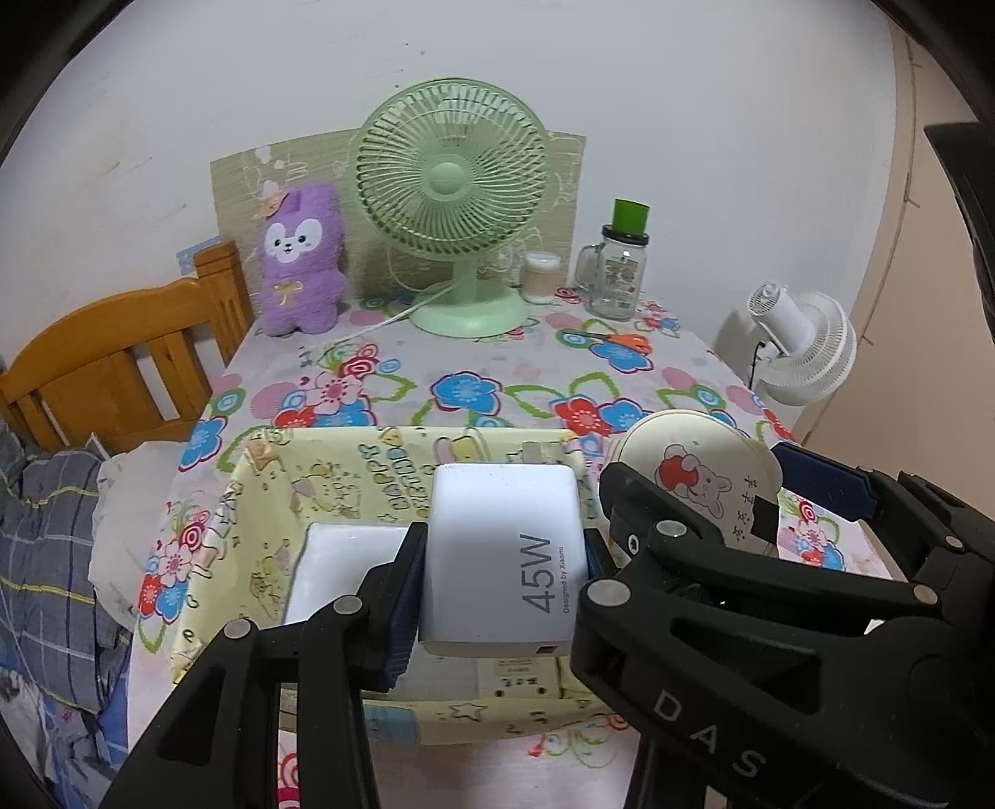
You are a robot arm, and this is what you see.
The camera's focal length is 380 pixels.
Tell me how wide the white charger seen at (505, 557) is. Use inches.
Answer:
Looks like 1.7 inches.
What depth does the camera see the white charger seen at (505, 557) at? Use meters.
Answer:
I'd estimate 0.098 meters.
